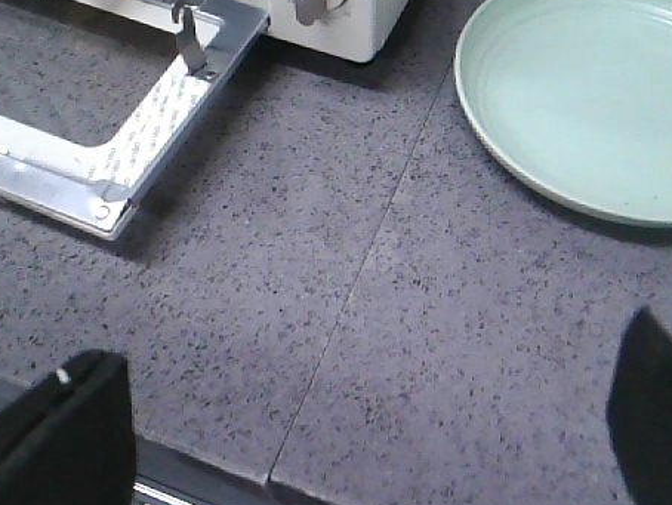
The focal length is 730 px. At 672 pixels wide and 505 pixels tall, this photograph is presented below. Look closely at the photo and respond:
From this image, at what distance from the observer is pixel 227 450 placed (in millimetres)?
319

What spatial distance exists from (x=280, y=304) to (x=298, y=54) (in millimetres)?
175

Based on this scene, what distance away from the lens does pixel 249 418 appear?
0.326 meters

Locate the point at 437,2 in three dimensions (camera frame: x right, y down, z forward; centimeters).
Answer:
(6.7, -16.6, 47.3)

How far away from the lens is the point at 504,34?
0.436m

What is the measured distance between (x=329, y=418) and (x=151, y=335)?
92 millimetres

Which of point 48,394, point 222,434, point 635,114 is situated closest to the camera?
point 48,394

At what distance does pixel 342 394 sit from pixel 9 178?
18.9 centimetres

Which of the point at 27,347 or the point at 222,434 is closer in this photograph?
the point at 222,434

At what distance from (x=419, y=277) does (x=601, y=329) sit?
0.089 metres

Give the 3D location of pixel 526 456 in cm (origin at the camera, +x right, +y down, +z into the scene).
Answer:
(8.1, 8.6, 31.6)

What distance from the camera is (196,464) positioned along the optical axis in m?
0.322

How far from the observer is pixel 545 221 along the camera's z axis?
379 millimetres

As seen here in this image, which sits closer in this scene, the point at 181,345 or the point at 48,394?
the point at 48,394

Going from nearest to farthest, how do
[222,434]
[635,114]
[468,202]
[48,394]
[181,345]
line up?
[48,394]
[222,434]
[181,345]
[468,202]
[635,114]

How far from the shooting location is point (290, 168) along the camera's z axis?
40.0cm

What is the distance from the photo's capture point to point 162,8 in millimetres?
411

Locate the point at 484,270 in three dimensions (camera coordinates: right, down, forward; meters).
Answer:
(0.074, 0.009, 0.365)

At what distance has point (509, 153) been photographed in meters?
0.394

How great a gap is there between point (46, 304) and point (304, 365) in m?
0.128

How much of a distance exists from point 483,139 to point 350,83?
10.0 centimetres

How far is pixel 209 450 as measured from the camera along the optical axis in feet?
1.048

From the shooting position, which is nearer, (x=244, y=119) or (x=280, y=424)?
(x=280, y=424)
